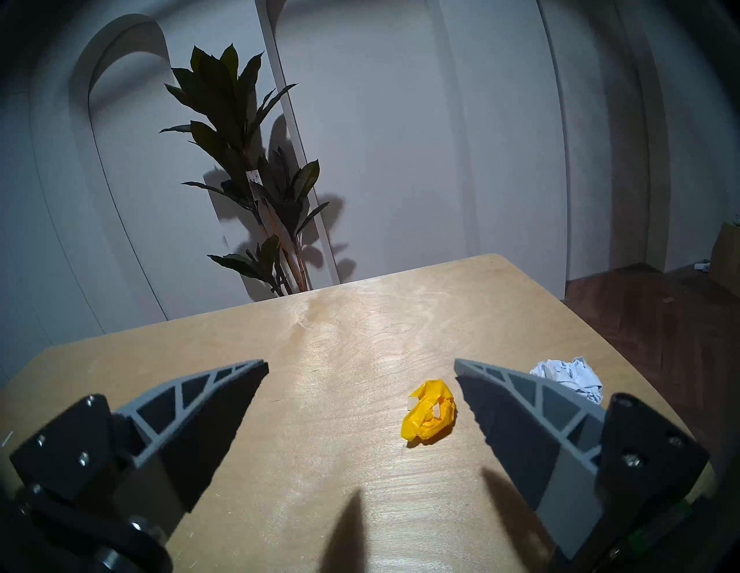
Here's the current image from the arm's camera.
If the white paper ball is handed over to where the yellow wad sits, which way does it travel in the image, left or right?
left
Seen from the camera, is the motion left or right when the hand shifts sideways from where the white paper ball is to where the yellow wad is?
left
